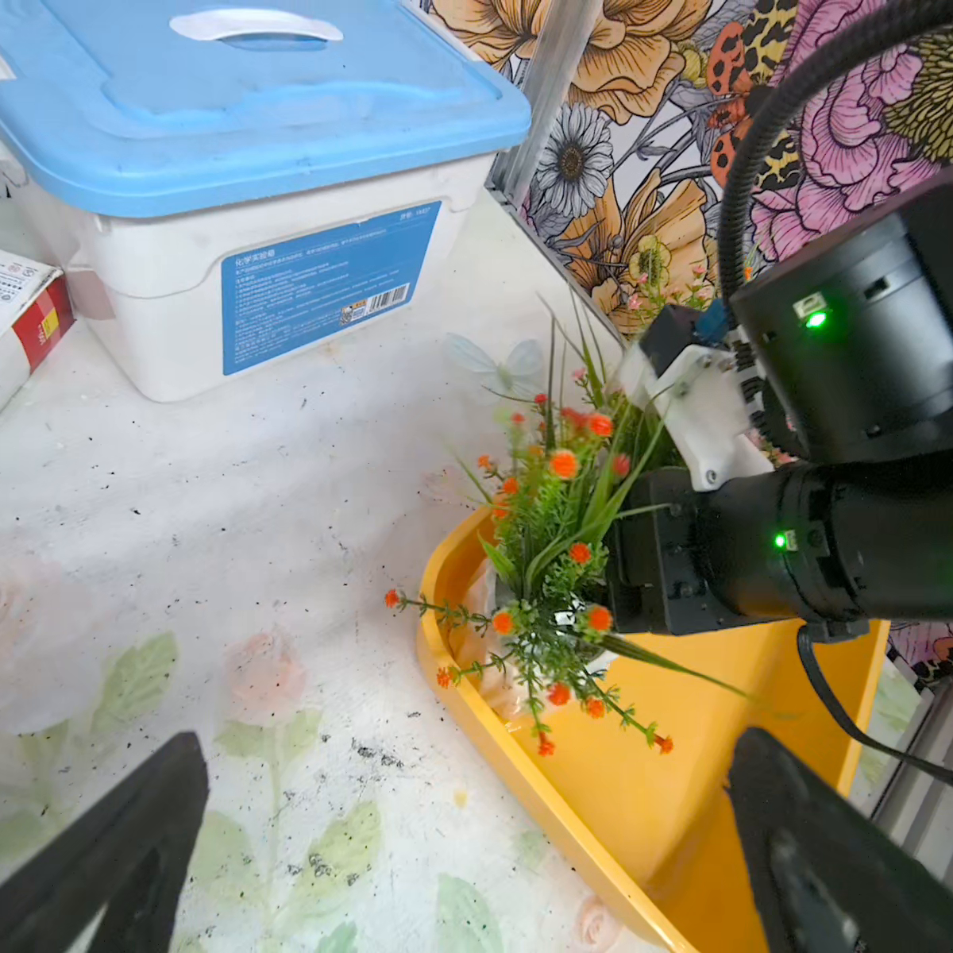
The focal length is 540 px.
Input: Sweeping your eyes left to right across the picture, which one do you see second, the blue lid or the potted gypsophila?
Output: the potted gypsophila
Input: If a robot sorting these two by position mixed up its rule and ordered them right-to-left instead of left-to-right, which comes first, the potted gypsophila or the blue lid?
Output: the potted gypsophila
